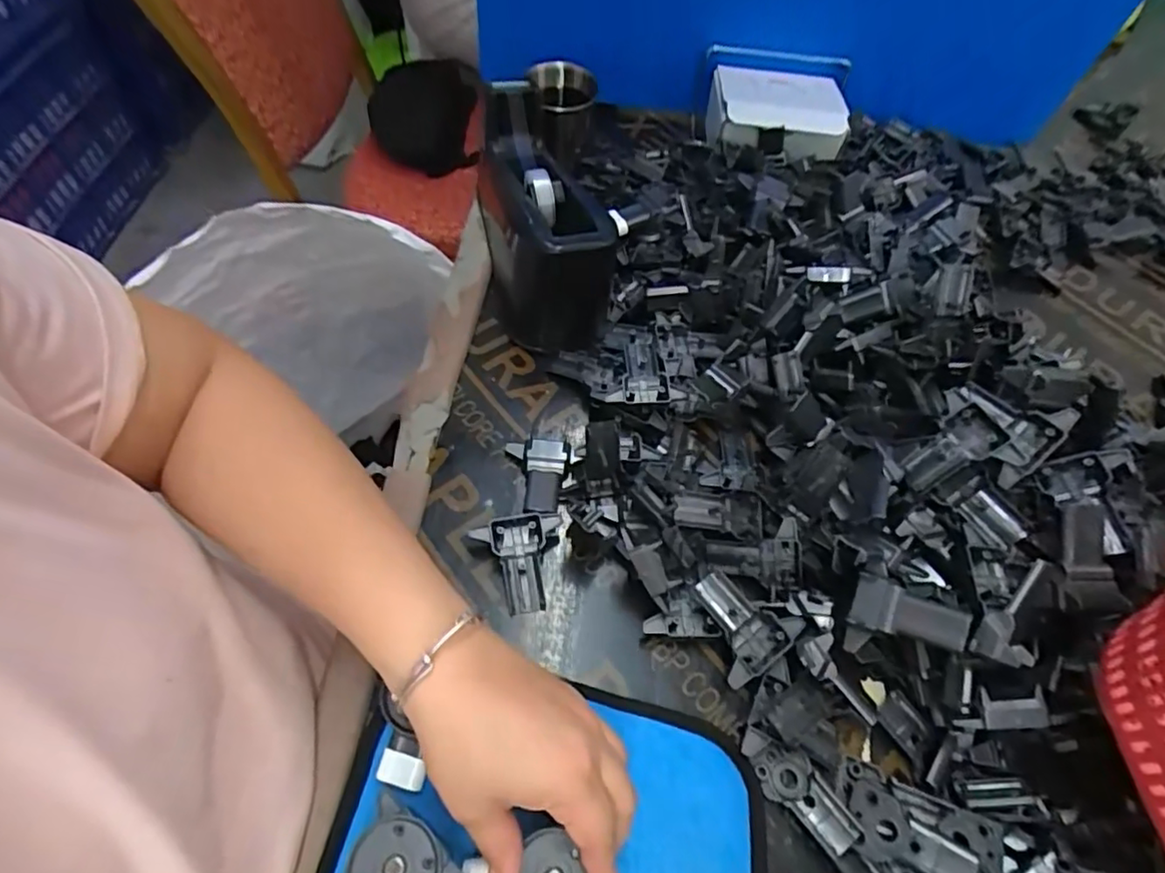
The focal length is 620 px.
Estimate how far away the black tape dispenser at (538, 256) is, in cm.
49.4
